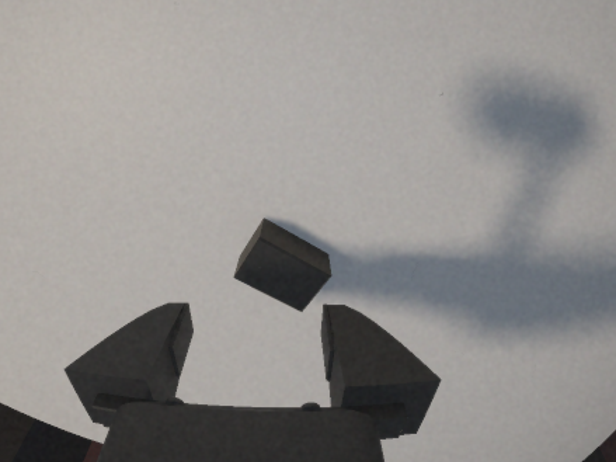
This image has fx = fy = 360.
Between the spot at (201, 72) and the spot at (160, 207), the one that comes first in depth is the spot at (201, 72).
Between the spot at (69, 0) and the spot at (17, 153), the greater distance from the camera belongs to the spot at (17, 153).
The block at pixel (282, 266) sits 156 mm from the camera.
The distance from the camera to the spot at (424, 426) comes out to 252 mm.
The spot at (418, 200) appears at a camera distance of 168 mm.
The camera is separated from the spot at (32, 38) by 122 mm.
